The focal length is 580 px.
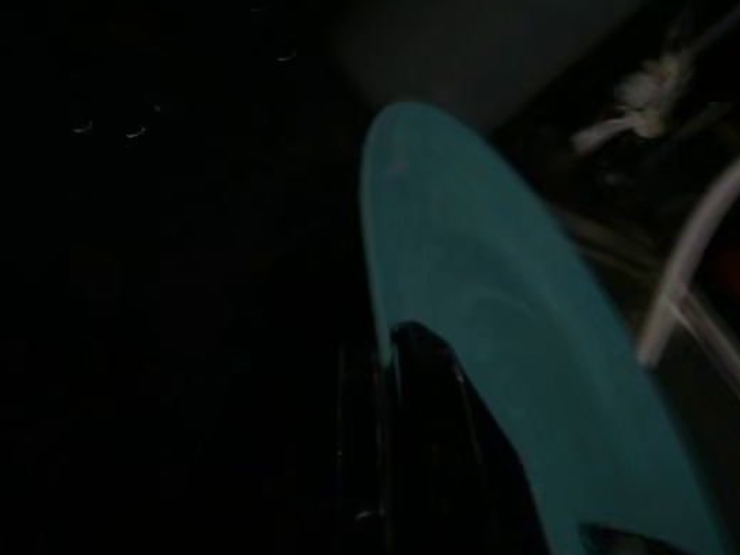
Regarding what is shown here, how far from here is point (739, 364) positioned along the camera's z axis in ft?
1.936

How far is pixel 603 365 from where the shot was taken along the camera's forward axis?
0.227 meters

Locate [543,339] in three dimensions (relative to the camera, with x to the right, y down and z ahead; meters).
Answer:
(0.063, 0.022, 0.213)

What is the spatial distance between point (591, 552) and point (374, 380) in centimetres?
10.1

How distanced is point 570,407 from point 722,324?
19.52 inches

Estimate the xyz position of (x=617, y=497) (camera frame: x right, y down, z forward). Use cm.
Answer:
(8.2, 7.3, 19.7)

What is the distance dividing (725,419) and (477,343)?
0.533 metres

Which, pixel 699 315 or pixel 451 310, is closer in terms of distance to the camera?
pixel 451 310

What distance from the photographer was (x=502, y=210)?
0.695 feet

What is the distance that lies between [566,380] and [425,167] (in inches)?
3.69

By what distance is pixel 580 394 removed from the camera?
0.704ft

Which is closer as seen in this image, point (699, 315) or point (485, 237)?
point (485, 237)

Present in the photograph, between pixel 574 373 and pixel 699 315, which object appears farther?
pixel 699 315

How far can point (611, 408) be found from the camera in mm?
221

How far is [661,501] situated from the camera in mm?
206

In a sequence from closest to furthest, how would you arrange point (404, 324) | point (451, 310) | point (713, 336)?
point (404, 324)
point (451, 310)
point (713, 336)

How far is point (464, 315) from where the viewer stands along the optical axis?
0.181m

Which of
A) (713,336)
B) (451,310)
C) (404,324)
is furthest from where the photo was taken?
(713,336)

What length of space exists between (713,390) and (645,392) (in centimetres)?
44.1

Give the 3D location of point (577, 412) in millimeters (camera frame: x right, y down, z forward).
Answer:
(73, 48, 208)

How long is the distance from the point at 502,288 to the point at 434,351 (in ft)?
0.405

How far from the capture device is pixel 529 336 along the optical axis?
20.8cm

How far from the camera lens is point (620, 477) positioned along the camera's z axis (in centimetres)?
20.5
